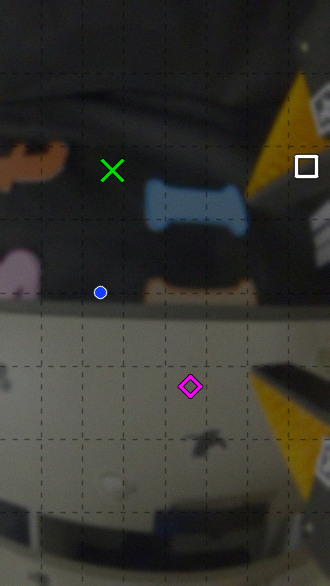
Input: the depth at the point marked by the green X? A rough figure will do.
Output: 77 centimetres.
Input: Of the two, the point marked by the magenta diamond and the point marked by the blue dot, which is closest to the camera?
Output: The point marked by the magenta diamond.
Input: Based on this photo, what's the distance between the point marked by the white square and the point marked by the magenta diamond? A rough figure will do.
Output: 26 centimetres.
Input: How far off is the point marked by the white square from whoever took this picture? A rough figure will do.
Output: 10 centimetres.
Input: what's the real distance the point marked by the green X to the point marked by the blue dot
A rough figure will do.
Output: 34 centimetres.
